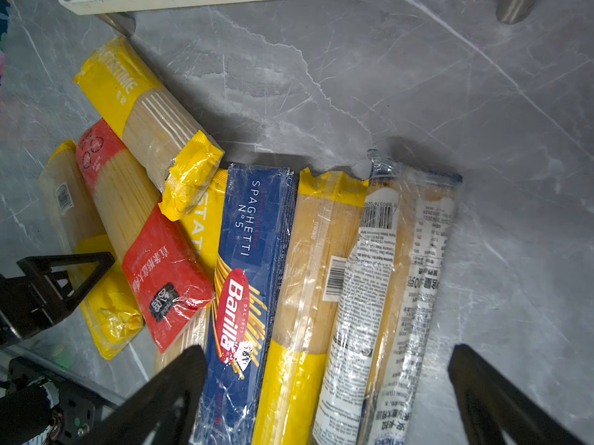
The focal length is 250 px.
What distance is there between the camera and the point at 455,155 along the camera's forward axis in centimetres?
20.4

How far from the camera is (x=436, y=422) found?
0.690ft

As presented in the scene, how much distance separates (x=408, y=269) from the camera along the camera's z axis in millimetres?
188

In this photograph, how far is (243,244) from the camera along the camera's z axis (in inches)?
9.75

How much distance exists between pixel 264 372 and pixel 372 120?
0.247 m

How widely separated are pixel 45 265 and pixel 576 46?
0.511 metres

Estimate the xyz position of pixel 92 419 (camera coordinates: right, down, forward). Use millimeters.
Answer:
(-265, 243, 372)

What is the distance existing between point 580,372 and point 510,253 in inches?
3.74

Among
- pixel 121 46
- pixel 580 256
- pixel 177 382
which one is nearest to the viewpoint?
pixel 177 382

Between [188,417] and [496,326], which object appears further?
[496,326]

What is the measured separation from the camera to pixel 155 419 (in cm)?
7.6

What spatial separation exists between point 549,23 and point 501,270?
0.194m

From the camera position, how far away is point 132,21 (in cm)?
36.0

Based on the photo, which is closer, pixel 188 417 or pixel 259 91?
pixel 188 417

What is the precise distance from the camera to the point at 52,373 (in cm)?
42.2

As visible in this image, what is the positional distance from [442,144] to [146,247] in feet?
1.020

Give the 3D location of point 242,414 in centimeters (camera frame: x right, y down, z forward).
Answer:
(-4.8, 16.7, 24.5)

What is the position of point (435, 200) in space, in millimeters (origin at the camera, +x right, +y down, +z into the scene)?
(110, -16, 187)

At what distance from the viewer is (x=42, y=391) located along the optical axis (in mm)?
396

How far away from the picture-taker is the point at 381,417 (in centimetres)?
20.2

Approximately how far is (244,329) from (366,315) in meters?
0.118

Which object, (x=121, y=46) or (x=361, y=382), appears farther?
(x=121, y=46)

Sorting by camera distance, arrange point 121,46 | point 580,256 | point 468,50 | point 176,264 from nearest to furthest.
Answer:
point 580,256 < point 468,50 < point 176,264 < point 121,46
